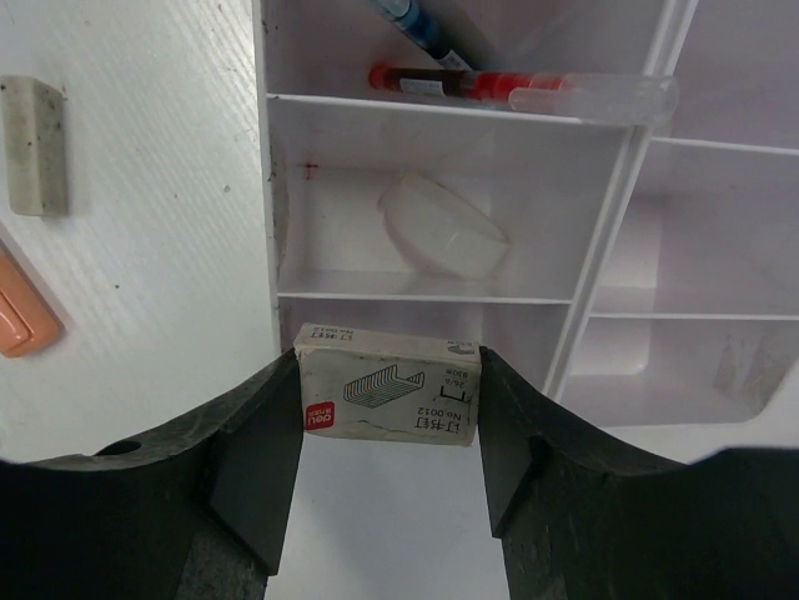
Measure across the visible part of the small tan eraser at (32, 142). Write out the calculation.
Actual size ≈ 5.3 cm
Edges: (30, 78), (36, 215)
Size in the image = √((36 - 30)² + (215 - 78)²) = 137 px
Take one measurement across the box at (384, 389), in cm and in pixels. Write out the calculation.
Actual size ≈ 3.1 cm
Edges: (380, 439), (389, 333)
Size in the image = √((389 - 380)² + (439 - 333)²) = 106 px
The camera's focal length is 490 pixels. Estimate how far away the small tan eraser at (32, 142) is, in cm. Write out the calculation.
Depth = focal length × actual size / size in the image = 490 × 5.3 / 137 = 19.0 cm
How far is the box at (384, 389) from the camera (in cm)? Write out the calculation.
Depth = focal length × actual size / size in the image = 490 × 3.1 / 106 = 14.3 cm
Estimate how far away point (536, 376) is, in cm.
18.0
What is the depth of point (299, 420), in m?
0.132
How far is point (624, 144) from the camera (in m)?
0.129
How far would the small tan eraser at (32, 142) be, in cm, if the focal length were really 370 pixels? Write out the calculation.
Depth = focal length × actual size / size in the image = 370 × 5.3 / 137 = 14.3 cm
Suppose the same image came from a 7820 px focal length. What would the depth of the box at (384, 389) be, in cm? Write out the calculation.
Depth = focal length × actual size / size in the image = 7820 × 3.1 / 106 = 228.7 cm
